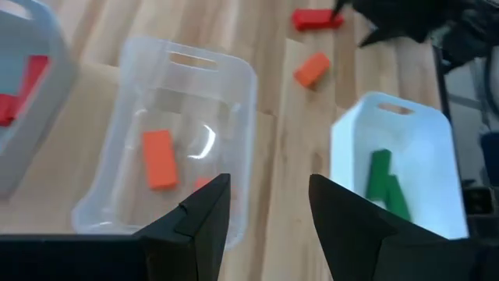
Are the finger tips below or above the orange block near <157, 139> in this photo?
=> Below.
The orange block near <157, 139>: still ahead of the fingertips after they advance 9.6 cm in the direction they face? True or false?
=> True.
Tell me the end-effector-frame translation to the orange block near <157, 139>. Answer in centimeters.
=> Left by 11.4 cm, down by 3.5 cm, forward by 16.3 cm.
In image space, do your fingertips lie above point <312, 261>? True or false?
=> True.
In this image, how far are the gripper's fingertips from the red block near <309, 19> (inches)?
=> 15.4 in.
